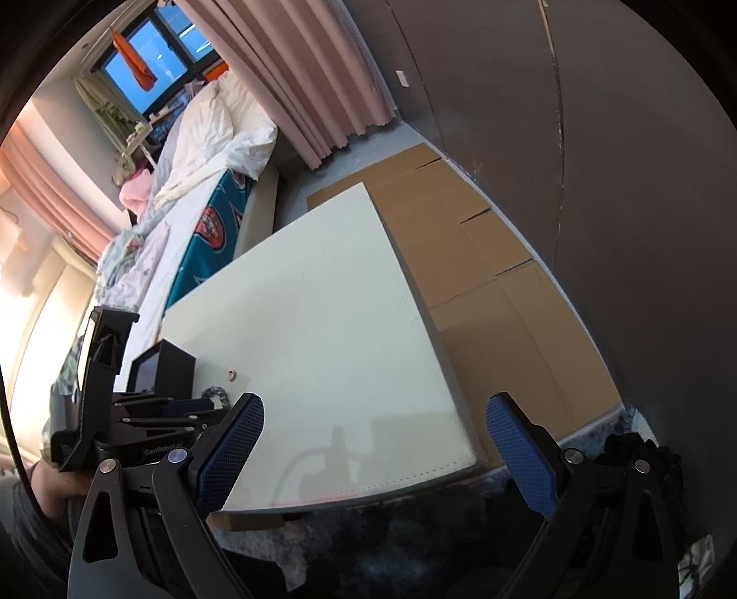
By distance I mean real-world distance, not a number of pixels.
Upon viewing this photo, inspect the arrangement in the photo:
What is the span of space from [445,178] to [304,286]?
3.148 feet

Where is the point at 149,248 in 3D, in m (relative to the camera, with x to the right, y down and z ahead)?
(-0.841, -0.261, 0.807)

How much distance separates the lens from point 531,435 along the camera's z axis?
0.251ft

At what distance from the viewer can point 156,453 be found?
0.134 m

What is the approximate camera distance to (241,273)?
1.272 ft

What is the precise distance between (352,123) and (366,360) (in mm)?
1656

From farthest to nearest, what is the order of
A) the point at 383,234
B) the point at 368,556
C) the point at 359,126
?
the point at 359,126
the point at 368,556
the point at 383,234

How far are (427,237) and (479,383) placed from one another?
50.6 centimetres

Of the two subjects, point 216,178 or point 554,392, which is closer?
point 554,392

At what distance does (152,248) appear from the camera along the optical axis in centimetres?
78.5

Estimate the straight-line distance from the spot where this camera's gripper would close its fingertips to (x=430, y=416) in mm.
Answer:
69

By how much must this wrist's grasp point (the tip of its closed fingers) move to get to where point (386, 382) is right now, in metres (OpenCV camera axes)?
(0.009, 0.012, 0.078)

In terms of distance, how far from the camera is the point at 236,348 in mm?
307

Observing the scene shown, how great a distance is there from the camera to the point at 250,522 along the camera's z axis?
417mm

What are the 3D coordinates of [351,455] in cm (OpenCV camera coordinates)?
(-1.5, 10.0, 18.7)

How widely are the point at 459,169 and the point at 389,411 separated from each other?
1.115 metres

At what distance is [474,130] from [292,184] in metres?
1.214

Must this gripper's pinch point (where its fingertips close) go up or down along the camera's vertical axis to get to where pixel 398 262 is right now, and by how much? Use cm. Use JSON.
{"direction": "up", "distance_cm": 8.8}

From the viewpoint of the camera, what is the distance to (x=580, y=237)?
0.440m

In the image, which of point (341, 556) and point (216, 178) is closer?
point (341, 556)

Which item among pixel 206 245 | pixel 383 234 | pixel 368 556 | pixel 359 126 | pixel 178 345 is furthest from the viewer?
pixel 359 126

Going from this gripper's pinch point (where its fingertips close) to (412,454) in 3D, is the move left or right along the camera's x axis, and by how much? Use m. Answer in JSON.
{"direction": "right", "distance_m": 0.025}

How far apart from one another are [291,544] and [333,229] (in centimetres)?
73.8

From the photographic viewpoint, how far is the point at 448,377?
0.657 ft

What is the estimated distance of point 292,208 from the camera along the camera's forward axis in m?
1.387

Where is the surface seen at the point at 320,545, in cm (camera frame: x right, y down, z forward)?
(-12.6, 55.2, 51.3)

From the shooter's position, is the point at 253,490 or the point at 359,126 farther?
the point at 359,126
